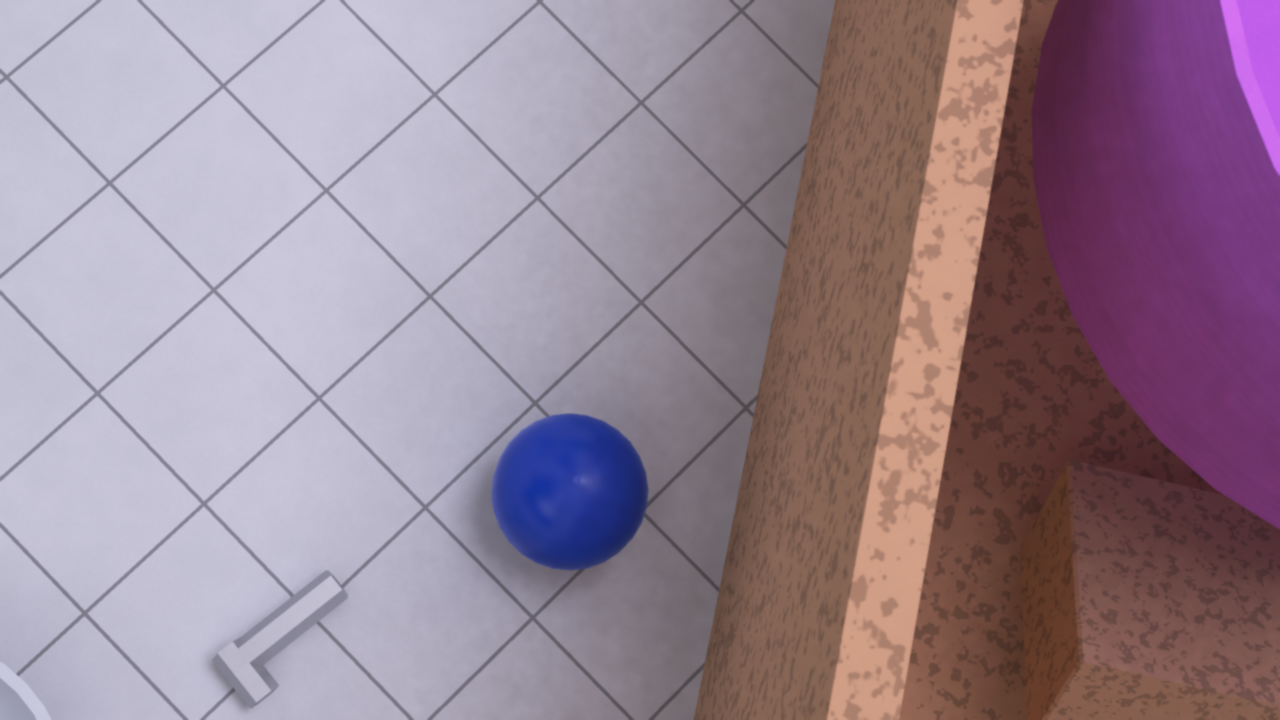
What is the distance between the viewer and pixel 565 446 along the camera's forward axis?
0.492 meters

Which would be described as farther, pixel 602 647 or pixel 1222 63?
pixel 602 647

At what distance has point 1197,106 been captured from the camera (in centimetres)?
36.4

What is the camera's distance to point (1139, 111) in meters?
0.392

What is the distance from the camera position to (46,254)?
0.524 m

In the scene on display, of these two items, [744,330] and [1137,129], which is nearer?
[1137,129]

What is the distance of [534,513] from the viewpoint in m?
0.490

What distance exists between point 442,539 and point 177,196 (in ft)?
0.380

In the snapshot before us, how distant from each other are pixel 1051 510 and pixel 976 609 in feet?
0.119

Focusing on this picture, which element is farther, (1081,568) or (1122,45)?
(1081,568)

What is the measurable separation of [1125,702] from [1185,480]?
9.3cm

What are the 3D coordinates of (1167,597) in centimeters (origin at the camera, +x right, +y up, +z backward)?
(12.8, -5.8, -48.5)

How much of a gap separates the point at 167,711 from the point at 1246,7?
31.6 centimetres

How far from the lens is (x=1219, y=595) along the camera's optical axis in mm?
489

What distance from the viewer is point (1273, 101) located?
468 mm

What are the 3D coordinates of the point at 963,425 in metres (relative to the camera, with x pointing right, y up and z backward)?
(0.088, -0.018, -0.541)

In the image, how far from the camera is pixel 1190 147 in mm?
372
